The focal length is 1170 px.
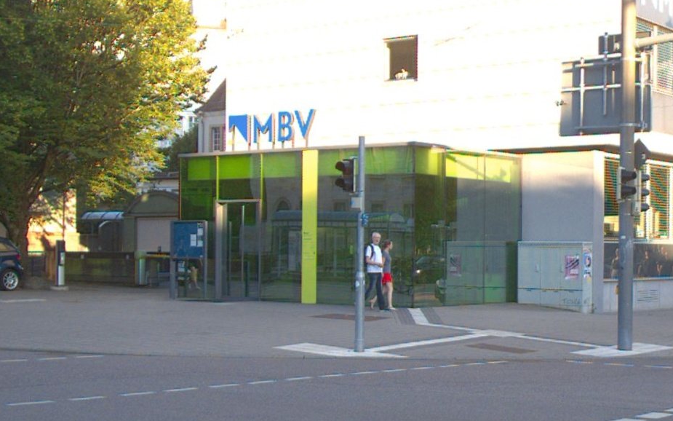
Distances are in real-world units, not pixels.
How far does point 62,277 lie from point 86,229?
22497 mm

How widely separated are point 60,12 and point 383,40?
10.2m

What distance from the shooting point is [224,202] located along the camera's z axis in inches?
1286

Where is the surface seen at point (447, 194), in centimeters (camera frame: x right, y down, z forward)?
(276, -39, 2914)

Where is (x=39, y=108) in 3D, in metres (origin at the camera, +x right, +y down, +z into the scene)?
(-8.95, -2.92, 36.98)

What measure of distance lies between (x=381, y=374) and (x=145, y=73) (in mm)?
22835

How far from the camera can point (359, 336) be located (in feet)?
65.7

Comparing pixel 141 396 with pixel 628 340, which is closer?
pixel 141 396

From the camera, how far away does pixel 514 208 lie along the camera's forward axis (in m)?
32.1

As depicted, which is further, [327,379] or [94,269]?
[94,269]

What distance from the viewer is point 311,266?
99.4 feet

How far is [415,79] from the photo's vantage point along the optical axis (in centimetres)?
3402

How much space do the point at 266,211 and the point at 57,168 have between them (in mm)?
13771

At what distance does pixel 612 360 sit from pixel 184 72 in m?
22.3

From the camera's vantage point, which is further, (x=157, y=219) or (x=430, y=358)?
(x=157, y=219)

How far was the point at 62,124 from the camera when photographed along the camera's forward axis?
37.5 metres

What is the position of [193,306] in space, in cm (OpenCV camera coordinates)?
(-343, 222, 2898)

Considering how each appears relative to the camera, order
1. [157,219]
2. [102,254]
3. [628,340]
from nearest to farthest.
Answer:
[628,340] → [102,254] → [157,219]

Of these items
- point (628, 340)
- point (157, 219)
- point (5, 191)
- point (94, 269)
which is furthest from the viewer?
point (157, 219)

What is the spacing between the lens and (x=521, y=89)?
3156 centimetres

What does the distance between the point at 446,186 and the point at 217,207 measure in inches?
270

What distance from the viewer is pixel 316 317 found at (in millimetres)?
25357

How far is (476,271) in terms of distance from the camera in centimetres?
3206
